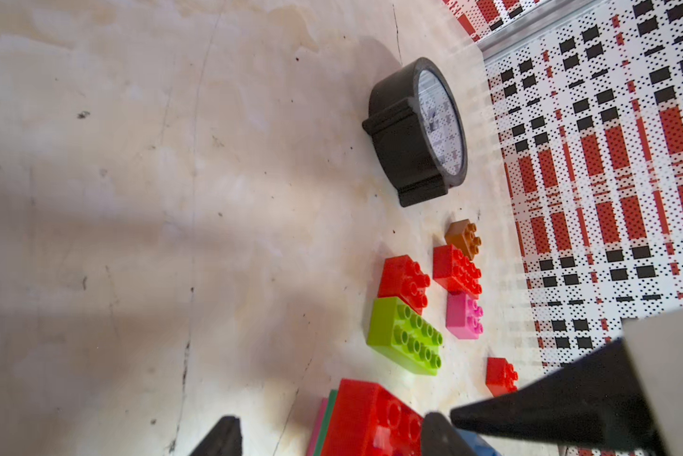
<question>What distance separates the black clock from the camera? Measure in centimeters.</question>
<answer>24.0</answer>
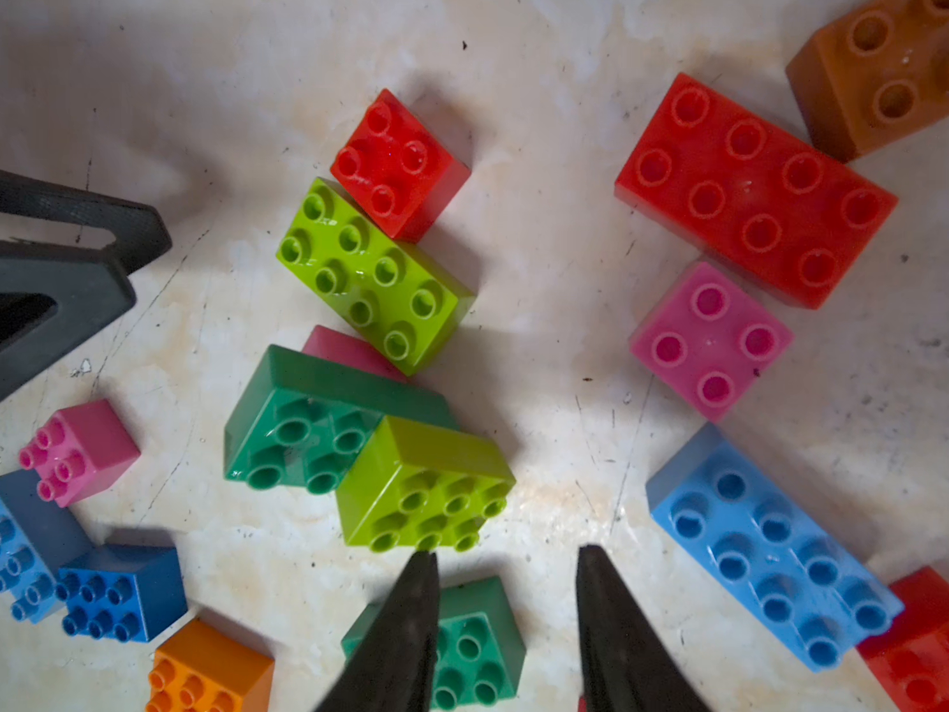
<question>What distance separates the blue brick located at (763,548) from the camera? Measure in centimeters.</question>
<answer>12.6</answer>
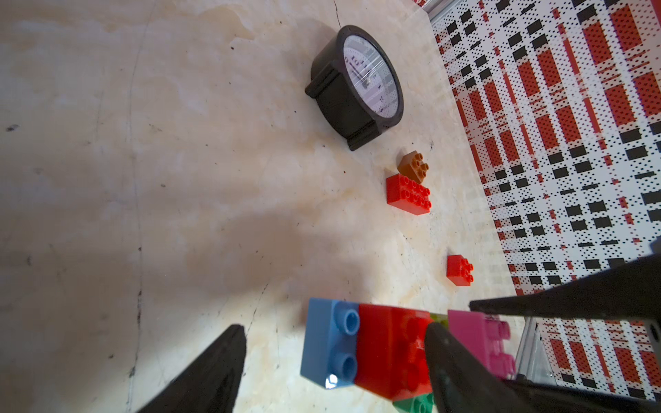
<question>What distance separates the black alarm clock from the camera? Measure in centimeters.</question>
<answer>21.5</answer>
